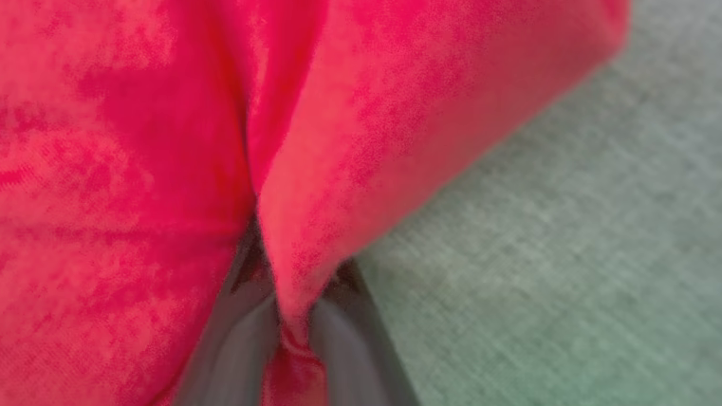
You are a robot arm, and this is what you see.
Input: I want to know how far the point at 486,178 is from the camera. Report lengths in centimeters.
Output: 8.5 centimeters
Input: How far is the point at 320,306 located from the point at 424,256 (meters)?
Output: 0.022 meters
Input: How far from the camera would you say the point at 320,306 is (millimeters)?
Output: 77 millimeters
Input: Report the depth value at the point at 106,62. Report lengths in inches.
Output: 2.9 inches
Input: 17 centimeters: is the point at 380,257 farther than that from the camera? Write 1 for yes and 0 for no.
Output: 0
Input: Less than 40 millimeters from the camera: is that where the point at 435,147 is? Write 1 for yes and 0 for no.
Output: 0
